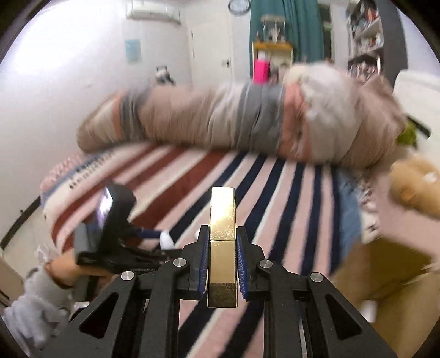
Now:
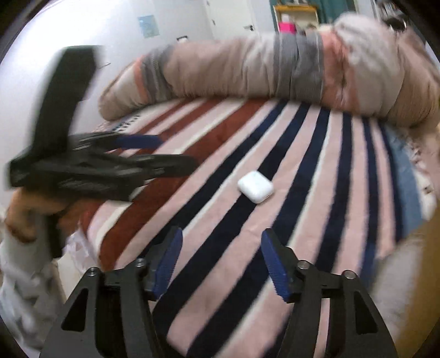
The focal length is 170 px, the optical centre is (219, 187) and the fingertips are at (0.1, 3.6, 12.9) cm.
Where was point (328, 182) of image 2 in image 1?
[270, 232]
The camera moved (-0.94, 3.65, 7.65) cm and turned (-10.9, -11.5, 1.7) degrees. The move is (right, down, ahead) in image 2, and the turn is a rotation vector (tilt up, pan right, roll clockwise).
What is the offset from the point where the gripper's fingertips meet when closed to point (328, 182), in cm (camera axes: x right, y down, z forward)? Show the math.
Match in image 1: (270, 232)
Lens distortion: too large to triangulate
Depth ≈ 24.5 cm
Right of the camera ≈ 18.5 cm
Down from the camera ≈ -0.9 cm
Offset = (right, down, depth) − fingertips = (18.5, -0.9, 24.5) − (0.1, 3.6, 12.9) = (18.4, -4.5, 11.6) cm
Between the fingers? no
